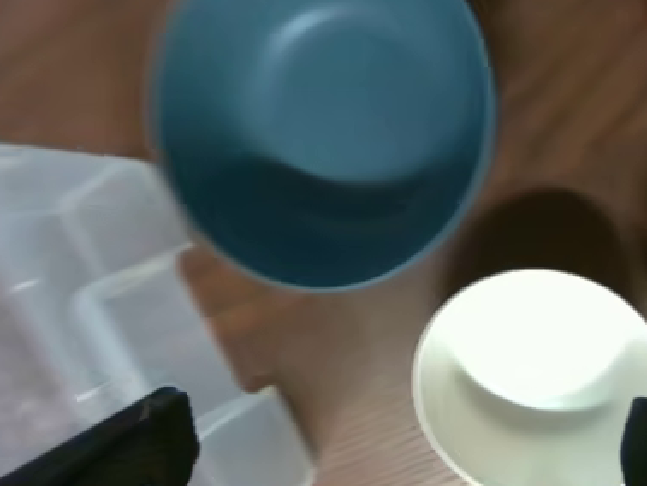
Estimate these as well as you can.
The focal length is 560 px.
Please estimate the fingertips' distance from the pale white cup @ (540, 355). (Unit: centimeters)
22.3cm.
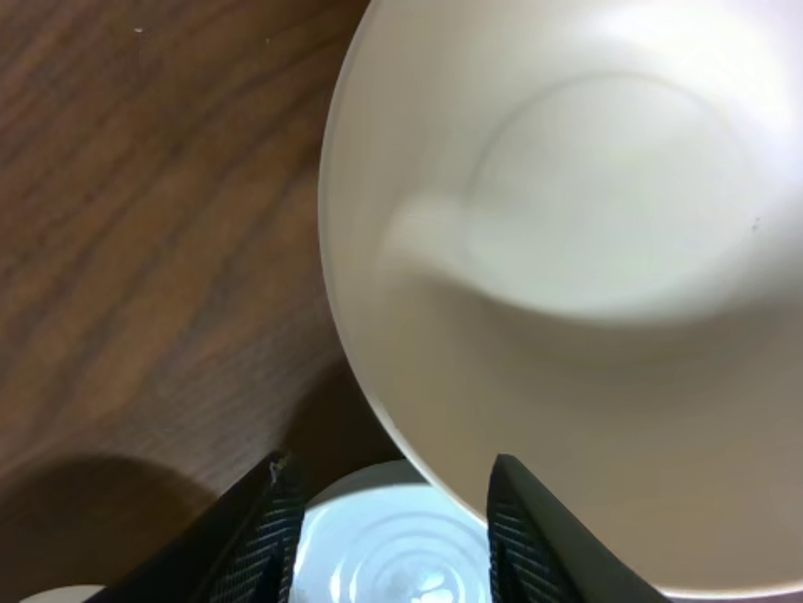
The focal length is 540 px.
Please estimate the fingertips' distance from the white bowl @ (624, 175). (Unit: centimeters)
13.0cm.
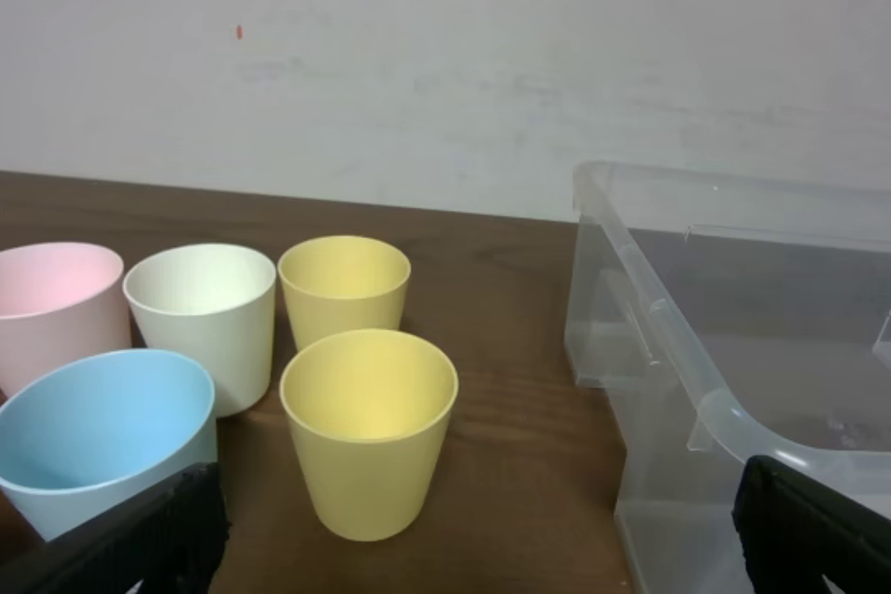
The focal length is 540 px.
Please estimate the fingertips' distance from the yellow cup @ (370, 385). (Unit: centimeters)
18.5cm.
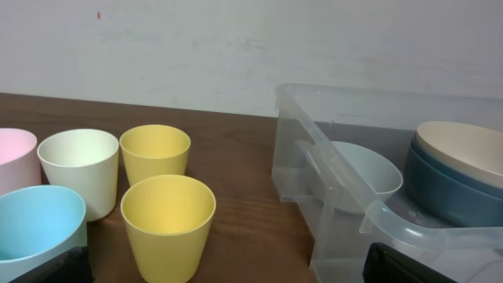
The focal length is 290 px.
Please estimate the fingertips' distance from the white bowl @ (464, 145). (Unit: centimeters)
42.2cm.
